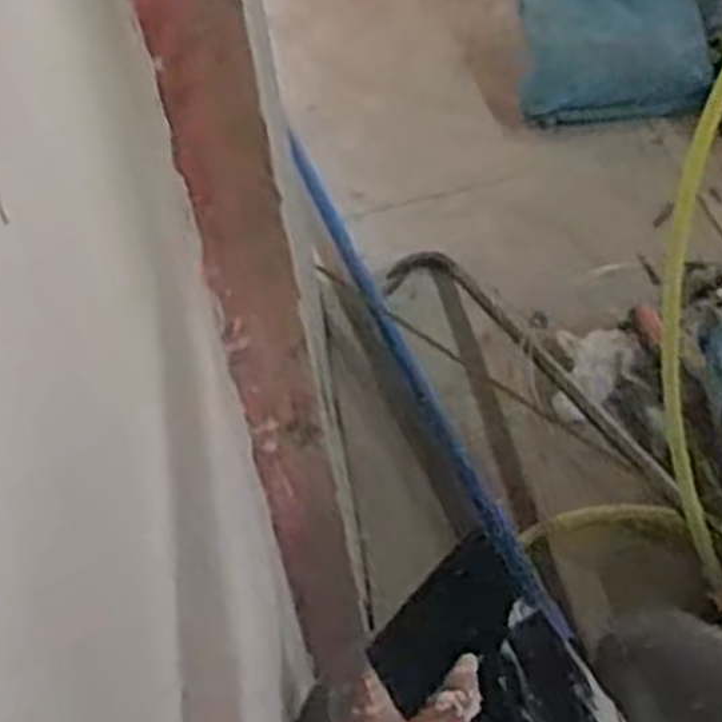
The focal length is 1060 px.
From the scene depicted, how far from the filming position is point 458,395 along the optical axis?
42.96 inches

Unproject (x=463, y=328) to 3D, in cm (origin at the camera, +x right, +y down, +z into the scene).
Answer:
(11.1, -3.6, 115.3)

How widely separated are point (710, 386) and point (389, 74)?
0.61 m

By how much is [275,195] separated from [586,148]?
0.87 meters

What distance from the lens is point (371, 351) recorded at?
1.14 m

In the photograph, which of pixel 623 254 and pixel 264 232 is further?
pixel 623 254

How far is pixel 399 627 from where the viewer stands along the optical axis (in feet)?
2.04

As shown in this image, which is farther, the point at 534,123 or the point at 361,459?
the point at 534,123

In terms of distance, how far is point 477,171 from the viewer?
1.35 metres

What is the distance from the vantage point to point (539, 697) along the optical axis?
591 mm

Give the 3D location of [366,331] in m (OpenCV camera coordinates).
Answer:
(0.006, -0.033, 1.156)

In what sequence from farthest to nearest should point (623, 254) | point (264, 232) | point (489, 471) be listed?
point (623, 254) > point (489, 471) > point (264, 232)

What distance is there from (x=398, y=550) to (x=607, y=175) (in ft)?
1.78

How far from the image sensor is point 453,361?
112.1cm

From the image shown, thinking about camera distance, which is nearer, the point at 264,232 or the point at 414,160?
the point at 264,232

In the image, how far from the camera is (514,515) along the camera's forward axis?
3.408 ft

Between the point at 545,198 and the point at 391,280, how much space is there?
24.3cm

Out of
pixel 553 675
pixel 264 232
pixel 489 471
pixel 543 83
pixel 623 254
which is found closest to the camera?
pixel 264 232

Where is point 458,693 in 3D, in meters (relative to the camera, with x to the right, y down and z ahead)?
(0.051, 0.170, 0.583)

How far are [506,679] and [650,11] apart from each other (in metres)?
0.93

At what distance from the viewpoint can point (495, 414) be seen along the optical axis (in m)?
1.09

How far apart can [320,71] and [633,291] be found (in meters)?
0.52

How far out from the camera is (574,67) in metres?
1.30
